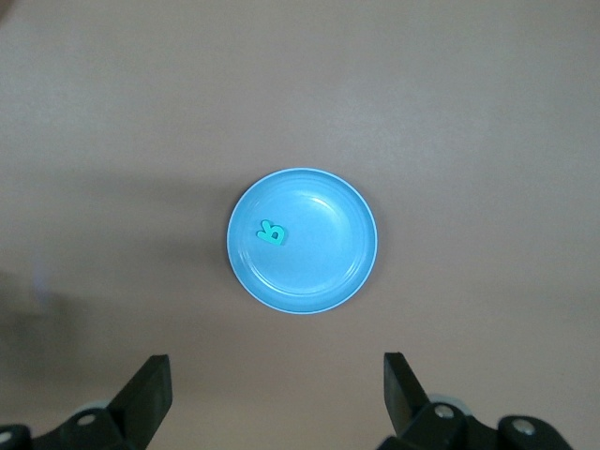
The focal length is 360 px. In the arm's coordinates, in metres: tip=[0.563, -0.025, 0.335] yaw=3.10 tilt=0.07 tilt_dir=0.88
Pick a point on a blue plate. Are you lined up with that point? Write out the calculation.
Blue plate: at (303, 232)
Going straight down, the gripper lands at: (301, 229)
Gap right in the image ~ 0.002 m
Gap up in the image ~ -0.004 m
Image right, in the arm's axes = (cos(yaw), sin(yaw)) = (cos(3.10), sin(3.10)) = (-0.999, 0.042)
Image up, in the arm's axes = (-sin(yaw), cos(yaw)) = (-0.042, -0.999)
Move = gap right * image right + gap up * image up = 0.002 * (-0.999, 0.042) + (-0.004) * (-0.042, -0.999) = (-0.002, 0.004) m
Target = tip + move = (0.563, -0.025) + (-0.002, 0.004) = (0.561, -0.021) m
Length of the move = sqrt((-0.002)**2 + 0.004**2) = 0.004 m
Lined up (within 0.02 m)? 0.004 < 0.02, so yes
